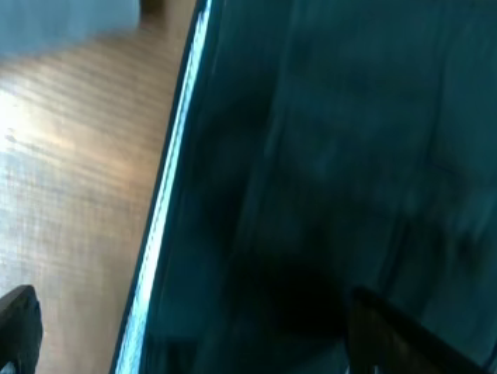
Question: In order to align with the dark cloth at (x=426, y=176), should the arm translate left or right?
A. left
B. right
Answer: B.

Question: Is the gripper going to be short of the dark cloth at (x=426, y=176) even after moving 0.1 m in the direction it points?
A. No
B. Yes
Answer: A.

